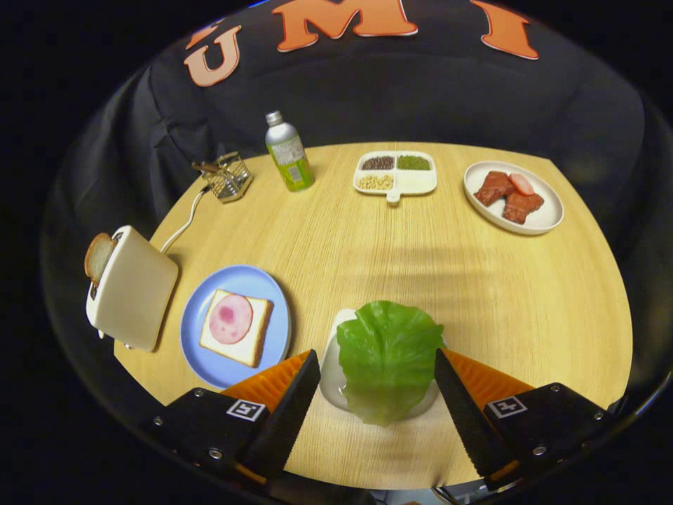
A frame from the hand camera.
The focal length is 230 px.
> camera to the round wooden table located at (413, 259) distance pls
About 29.9cm
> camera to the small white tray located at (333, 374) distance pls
About 22.6cm
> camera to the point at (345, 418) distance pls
About 19.5cm
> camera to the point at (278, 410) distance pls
About 7.4cm
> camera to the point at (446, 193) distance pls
About 35.7cm
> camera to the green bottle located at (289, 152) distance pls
About 38.0cm
